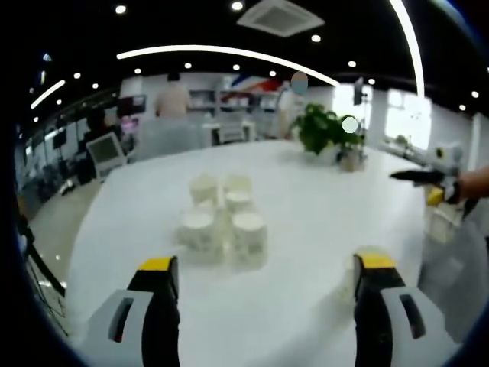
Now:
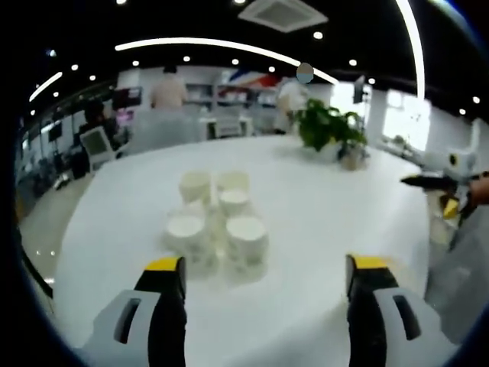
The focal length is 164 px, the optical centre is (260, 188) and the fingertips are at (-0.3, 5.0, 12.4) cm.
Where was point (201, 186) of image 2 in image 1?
[209, 189]
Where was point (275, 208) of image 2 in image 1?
[276, 208]
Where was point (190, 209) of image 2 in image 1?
[200, 208]
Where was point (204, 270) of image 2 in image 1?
[212, 261]
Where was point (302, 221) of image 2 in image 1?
[301, 219]
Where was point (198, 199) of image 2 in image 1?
[207, 199]
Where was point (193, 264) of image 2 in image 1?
[202, 255]
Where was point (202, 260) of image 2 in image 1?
[210, 251]
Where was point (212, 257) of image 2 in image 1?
[220, 249]
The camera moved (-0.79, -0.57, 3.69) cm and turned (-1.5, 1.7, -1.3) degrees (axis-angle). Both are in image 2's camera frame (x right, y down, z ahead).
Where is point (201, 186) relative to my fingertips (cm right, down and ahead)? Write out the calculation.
Same point in image 1: (209, 189)
Lens distortion: small
Without the rotation = (209, 189) rotated by (1.5, -1.7, 1.3) degrees = (204, 183)
Disparity in x = 204 - 201 = 3 px, too small to triangulate
Estimated depth ~ 28.3 cm
Right of the camera ~ -10.8 cm
Down from the camera ~ -0.2 cm
From the fingertips = (right, down, depth) - fingertips = (-10.8, -0.2, 28.3) - (-0.3, 5.0, 12.4) = (-10.5, -5.2, 15.9) cm
Between the fingers? no
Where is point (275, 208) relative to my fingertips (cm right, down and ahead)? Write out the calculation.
Same point in image 1: (276, 208)
Lens distortion: small
Without the rotation = (276, 208) rotated by (1.5, -1.7, 1.3) degrees = (271, 204)
Disparity in x = 271 - 275 = -4 px, too small to triangulate
Estimated depth ~ 37.8 cm
Right of the camera = (x - centre x) * depth / focal length = (275 - 260) * 37.8 / 164 = 3.5 cm
Down from the camera = (y - centre y) * depth / focal length = (208 - 188) * 37.8 / 164 = 4.6 cm
From the fingertips = (right, down, depth) - fingertips = (3.5, 4.6, 37.8) - (-0.3, 5.0, 12.4) = (3.8, -0.4, 25.4) cm
Between the fingers? no
